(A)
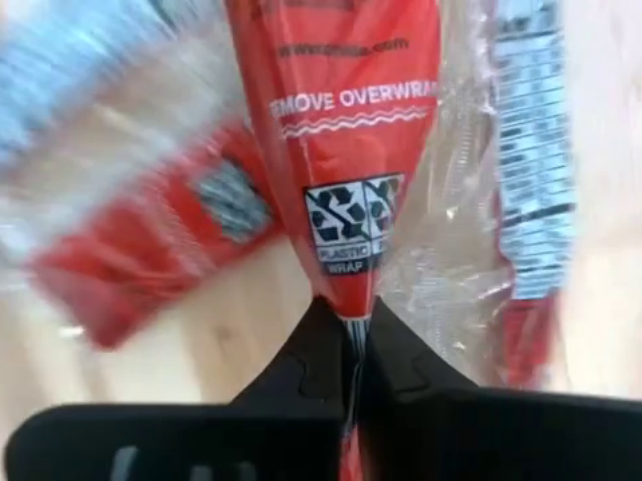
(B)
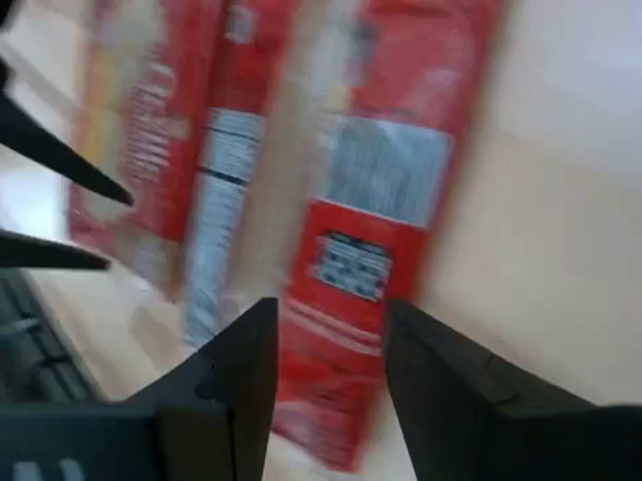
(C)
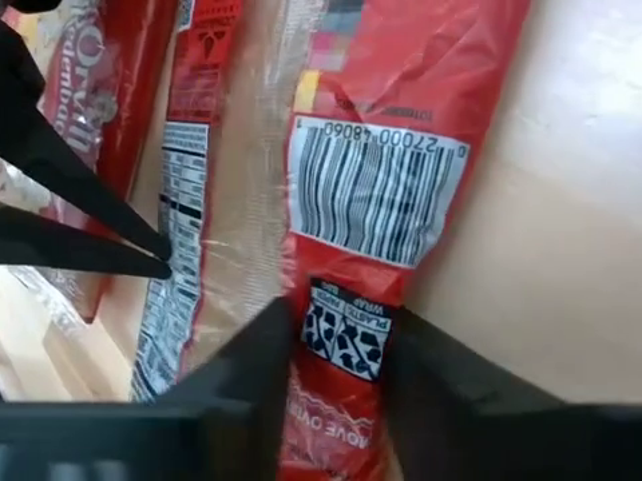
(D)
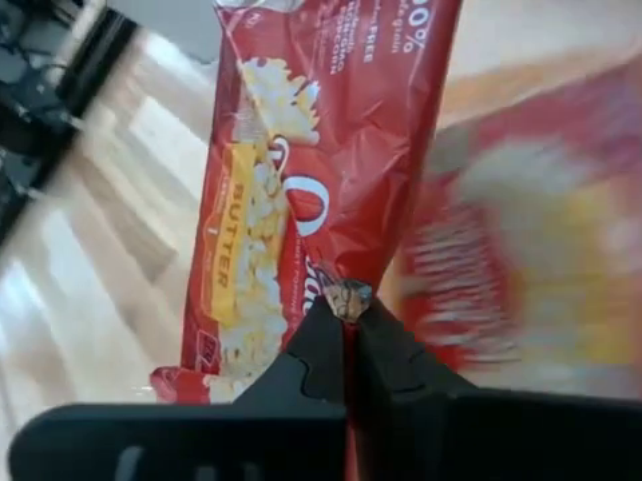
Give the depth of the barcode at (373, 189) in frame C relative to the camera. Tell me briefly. Close to 0.085 m.
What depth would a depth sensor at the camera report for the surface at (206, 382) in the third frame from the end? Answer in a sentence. It's 0.063 m away.
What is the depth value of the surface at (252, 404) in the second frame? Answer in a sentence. The surface at (252, 404) in the second frame sits about 0.069 m away.
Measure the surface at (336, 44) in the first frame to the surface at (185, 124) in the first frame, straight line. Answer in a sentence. My estimate is 0.057 m.
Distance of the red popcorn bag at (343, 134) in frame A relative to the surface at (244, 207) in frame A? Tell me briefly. roughly 0.046 m
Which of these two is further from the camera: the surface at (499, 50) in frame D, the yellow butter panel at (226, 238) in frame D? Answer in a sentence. That's the surface at (499, 50) in frame D.
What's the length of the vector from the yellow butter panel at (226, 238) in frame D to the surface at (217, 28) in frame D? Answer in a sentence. The distance is about 0.273 m.
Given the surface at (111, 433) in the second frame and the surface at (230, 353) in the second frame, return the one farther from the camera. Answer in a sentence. The surface at (230, 353) in the second frame is the farther one.
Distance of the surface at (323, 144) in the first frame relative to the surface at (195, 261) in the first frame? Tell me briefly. ~0.059 m
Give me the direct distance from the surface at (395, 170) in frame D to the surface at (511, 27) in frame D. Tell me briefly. Somewhere around 0.222 m.
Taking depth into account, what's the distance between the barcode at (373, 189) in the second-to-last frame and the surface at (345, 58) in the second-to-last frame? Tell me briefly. Somewhere around 0.028 m.
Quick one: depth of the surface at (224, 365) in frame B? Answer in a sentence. The depth is 0.068 m.
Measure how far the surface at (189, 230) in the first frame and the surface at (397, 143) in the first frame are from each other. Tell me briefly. 0.066 m or so.
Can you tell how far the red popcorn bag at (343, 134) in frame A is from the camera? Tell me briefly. Maybe 0.089 m.
